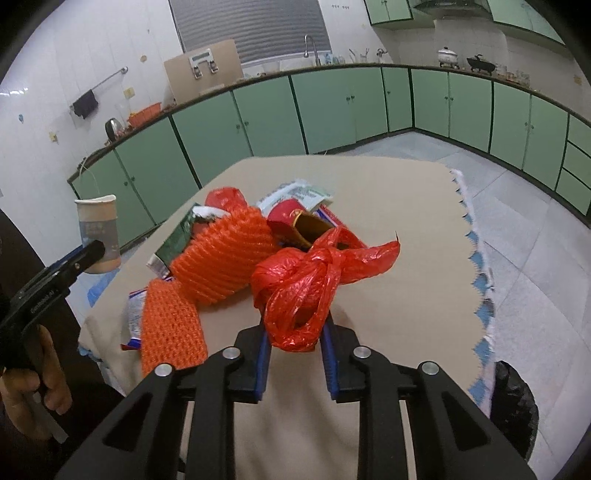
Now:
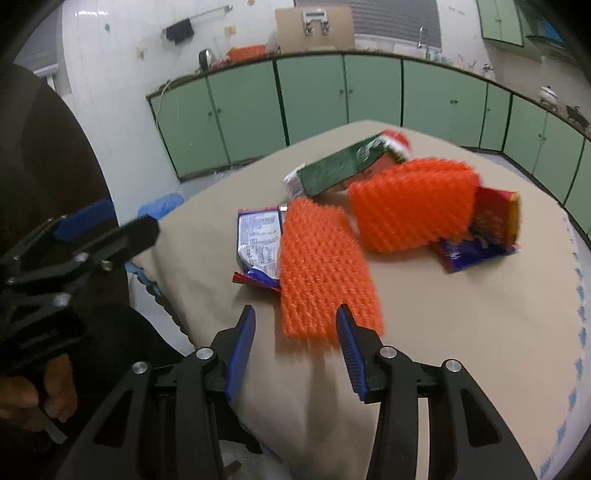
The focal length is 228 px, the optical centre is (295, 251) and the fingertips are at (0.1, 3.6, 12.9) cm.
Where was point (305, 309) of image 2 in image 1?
[151, 363]
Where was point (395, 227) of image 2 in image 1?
[208, 285]
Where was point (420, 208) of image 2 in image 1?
[216, 266]
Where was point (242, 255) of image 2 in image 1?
[129, 330]
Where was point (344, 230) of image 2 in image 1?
[182, 295]
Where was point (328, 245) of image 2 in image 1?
[167, 314]
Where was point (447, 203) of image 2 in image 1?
[236, 252]
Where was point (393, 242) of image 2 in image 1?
[213, 295]
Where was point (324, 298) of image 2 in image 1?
[161, 356]
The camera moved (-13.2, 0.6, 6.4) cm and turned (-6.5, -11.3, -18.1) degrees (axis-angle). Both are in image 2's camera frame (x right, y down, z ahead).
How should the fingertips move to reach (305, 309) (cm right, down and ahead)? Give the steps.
Match in image 1: (151, 363)
Lens distortion: too large to triangulate
Depth: about 13.5 cm
Right of the camera = (x - centre x) * depth / focal length = (305 - 295) * 13.5 / 228 = 0.6 cm
Down from the camera = (y - centre y) * depth / focal length = (309 - 251) * 13.5 / 228 = 3.4 cm
From the fingertips = (right, down, depth) - fingertips = (0.6, 3.4, 13.5) - (0.1, 3.6, 12.9) = (0.5, -0.2, 0.6) cm
Between the fingers? maybe
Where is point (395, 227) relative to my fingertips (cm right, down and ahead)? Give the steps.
Match in image 1: (208, 285)
Lens distortion: too large to triangulate
Depth: about 17.4 cm
Right of the camera: about 8.3 cm
Down from the camera: about -2.0 cm
From the fingertips = (right, down, depth) - fingertips = (8.3, -2.0, 17.4) - (0.1, 3.6, 12.9) = (8.2, -5.6, 4.5) cm
Between the fingers? no
